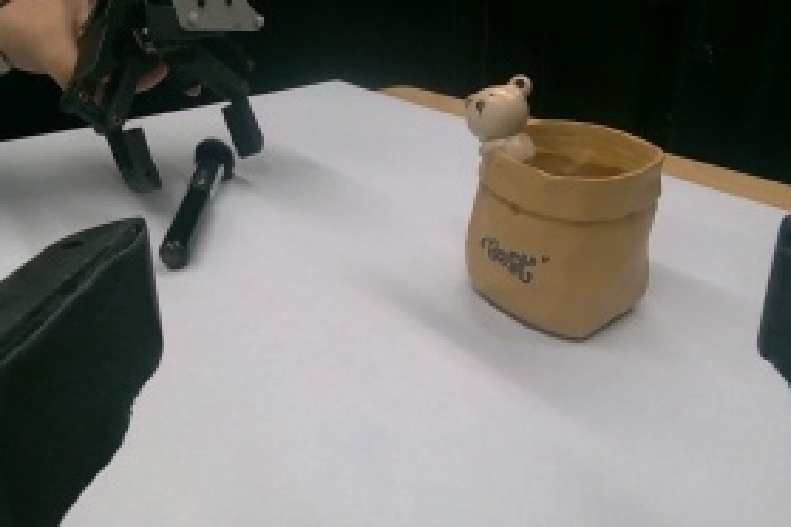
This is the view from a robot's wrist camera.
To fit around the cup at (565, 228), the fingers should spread 7.6 cm.
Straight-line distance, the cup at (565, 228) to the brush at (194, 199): 23.9 cm.
